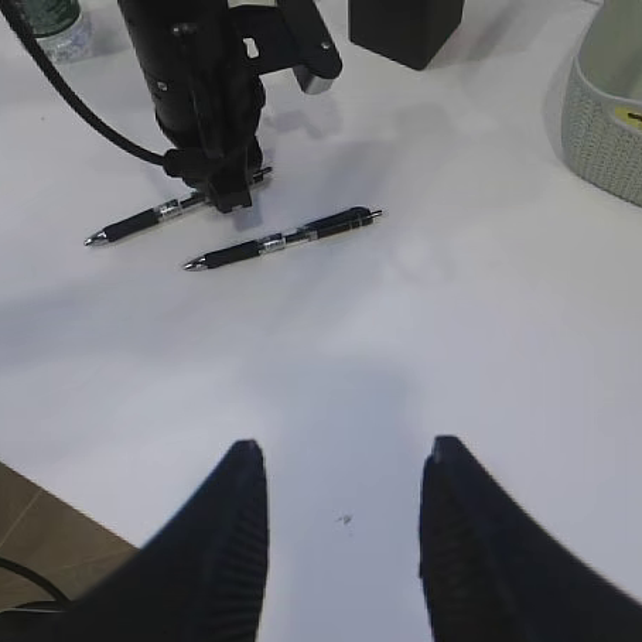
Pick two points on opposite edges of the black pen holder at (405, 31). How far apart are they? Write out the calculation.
True span ~ 8.5 cm
Opposite edges: (349, 35), (450, 35)
Apparent span = 450 - 349 = 101 px
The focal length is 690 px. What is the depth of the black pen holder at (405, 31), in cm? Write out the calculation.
Depth = focal length * true span / apparent span = 690 * 8.5 / 101 = 58.1 cm
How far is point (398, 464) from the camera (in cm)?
42.2
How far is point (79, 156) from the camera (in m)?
0.55
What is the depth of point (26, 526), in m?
1.15
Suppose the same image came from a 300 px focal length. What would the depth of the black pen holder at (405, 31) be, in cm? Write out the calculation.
Depth = focal length * true span / apparent span = 300 * 8.5 / 101 = 25.2 cm
